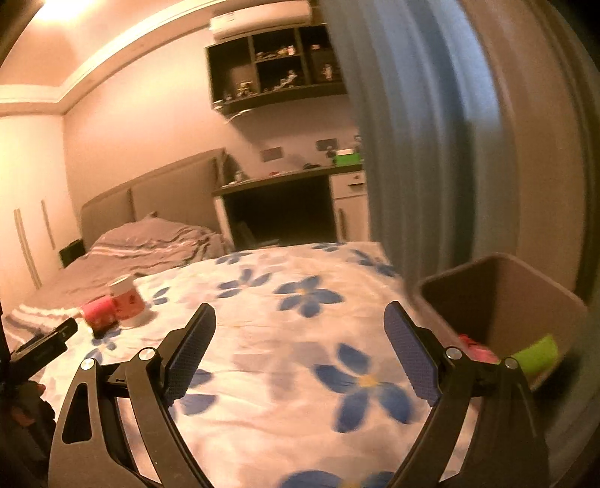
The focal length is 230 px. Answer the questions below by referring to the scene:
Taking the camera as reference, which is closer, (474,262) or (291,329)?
(291,329)

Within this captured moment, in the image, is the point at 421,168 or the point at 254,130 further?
the point at 254,130

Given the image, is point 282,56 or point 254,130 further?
point 254,130

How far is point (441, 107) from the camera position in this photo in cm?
46.3

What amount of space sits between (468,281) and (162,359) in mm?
414

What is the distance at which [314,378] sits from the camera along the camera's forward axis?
0.20m

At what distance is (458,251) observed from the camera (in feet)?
1.98

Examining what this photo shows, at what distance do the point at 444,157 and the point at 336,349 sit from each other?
590 mm

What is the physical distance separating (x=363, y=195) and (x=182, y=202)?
1321mm

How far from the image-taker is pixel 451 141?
491 millimetres

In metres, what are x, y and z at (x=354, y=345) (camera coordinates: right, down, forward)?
(0.061, 0.109, 0.234)

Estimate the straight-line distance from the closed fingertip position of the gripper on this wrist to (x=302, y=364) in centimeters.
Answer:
12.1

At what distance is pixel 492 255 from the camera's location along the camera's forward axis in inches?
12.13

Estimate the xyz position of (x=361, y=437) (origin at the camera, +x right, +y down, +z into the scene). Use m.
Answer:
(0.051, 0.157, 0.138)

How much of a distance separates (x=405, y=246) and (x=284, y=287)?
71.9 cm

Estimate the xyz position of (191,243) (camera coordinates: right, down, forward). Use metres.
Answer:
(-0.657, -0.016, 1.319)

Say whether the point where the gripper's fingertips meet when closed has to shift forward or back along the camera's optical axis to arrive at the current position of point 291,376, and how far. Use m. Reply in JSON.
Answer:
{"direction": "forward", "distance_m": 0.073}

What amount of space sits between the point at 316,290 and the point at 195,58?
2.26 m

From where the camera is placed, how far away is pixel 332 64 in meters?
1.38

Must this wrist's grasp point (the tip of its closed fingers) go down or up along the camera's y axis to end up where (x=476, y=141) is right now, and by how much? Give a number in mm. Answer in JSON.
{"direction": "up", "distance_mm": 311}

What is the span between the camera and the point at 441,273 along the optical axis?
1.017 ft

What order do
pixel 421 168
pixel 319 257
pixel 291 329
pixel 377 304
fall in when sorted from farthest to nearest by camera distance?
pixel 421 168 → pixel 319 257 → pixel 377 304 → pixel 291 329

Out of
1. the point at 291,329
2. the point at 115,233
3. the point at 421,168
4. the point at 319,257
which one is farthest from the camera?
the point at 115,233

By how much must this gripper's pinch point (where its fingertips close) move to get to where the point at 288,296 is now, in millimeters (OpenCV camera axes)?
(-16, 37, 204)

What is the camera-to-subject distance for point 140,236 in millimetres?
1418

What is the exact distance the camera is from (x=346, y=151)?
5.144ft

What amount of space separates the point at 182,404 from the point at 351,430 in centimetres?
16.4
